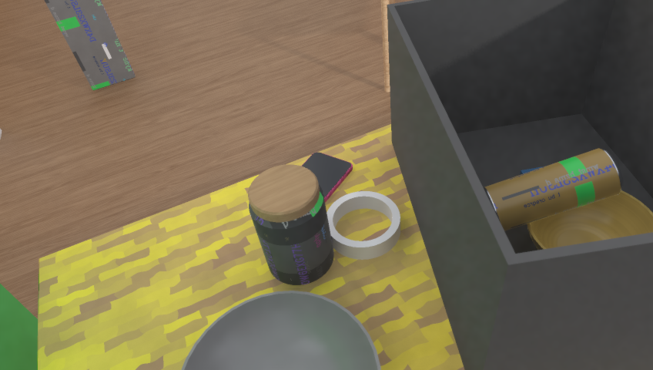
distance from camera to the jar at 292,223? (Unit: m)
0.495 metres
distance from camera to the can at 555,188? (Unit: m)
0.497 metres
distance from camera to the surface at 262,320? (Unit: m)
0.513 metres
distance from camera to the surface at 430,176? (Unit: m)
0.496 metres
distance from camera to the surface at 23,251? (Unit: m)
1.575 metres
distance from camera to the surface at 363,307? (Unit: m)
0.541 metres
